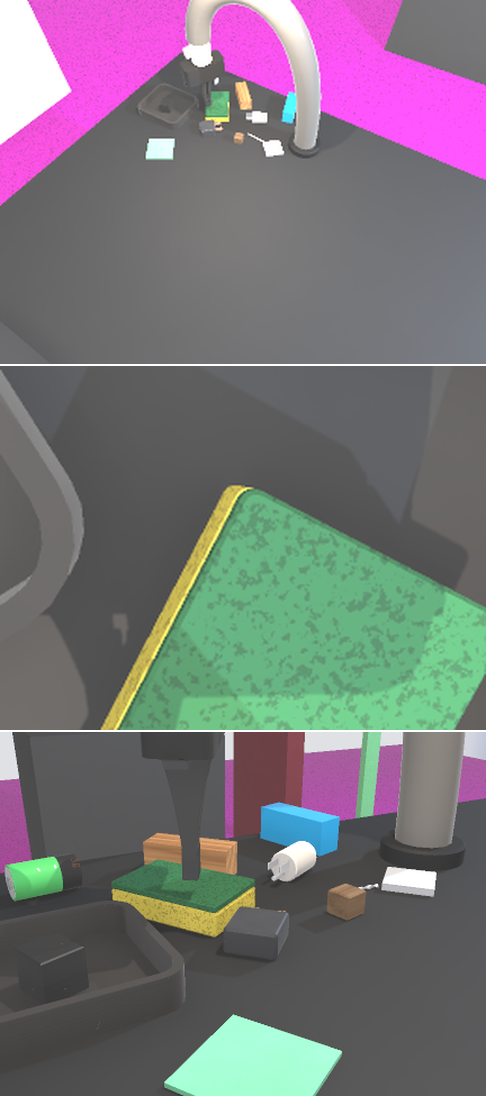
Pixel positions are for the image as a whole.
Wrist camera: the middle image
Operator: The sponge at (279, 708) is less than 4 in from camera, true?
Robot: Nope
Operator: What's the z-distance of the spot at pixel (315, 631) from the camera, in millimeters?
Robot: About 139 mm.
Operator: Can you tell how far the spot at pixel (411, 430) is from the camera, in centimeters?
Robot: Estimated at 16.5 cm.
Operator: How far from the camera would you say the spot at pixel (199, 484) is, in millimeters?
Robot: Close to 157 mm.
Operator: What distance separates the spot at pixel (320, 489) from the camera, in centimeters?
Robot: Maybe 16.3 cm.
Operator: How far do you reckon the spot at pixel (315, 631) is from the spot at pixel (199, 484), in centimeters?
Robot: I'd say 4.7 cm.
